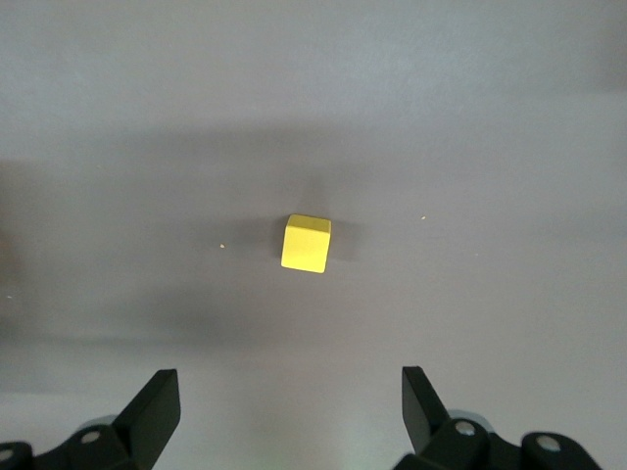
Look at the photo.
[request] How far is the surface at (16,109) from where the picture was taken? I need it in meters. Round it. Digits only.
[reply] 0.43
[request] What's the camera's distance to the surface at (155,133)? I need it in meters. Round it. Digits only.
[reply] 0.43
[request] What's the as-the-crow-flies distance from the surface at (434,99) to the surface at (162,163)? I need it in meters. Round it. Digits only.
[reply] 0.31
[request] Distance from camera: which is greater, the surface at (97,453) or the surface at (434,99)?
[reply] surface at (434,99)
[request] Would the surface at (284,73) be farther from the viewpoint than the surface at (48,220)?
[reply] no
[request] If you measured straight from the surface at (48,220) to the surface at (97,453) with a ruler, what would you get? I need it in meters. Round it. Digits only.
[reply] 0.48
